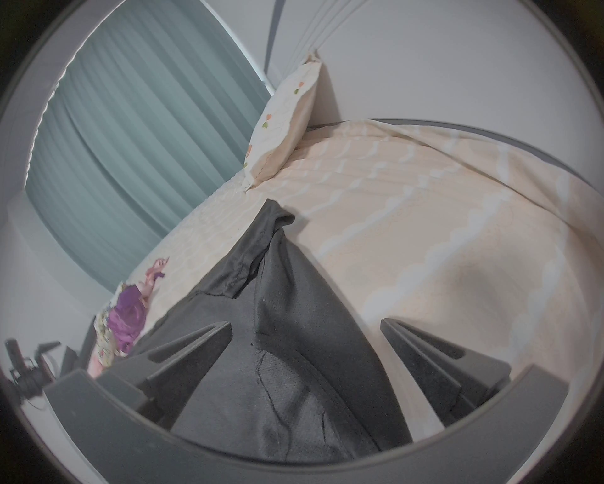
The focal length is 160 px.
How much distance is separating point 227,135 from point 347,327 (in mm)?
1488

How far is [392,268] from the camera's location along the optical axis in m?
0.114

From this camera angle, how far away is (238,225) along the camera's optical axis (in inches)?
12.44

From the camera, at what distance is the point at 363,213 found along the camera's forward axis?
0.564 ft

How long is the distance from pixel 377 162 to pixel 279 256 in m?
0.209

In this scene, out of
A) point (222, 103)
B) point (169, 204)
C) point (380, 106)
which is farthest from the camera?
point (169, 204)

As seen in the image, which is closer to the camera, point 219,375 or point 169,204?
point 219,375

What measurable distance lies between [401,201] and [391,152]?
0.130m

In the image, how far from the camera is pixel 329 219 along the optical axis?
0.631 ft

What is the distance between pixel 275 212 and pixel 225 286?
10.8 centimetres

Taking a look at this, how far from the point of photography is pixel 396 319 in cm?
8.9

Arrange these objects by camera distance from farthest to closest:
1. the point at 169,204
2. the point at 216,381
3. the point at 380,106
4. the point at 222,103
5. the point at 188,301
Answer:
the point at 169,204 > the point at 222,103 > the point at 380,106 > the point at 188,301 > the point at 216,381

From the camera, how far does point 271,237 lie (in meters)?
0.187

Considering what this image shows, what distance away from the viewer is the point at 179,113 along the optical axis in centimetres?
86.3

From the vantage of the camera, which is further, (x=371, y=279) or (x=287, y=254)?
(x=287, y=254)

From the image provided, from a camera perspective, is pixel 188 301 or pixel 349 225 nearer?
pixel 349 225

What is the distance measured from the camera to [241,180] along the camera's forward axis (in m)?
0.647

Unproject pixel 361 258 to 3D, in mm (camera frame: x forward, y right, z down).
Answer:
(134, 52, 14)

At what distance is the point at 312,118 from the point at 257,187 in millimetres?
435

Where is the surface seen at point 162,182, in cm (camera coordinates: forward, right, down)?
(111.1, -121.3, -51.9)

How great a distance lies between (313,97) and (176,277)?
23.10 inches

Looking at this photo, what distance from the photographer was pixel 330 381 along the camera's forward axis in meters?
0.077

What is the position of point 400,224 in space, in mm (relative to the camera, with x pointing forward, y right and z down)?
(136, 92, -16)
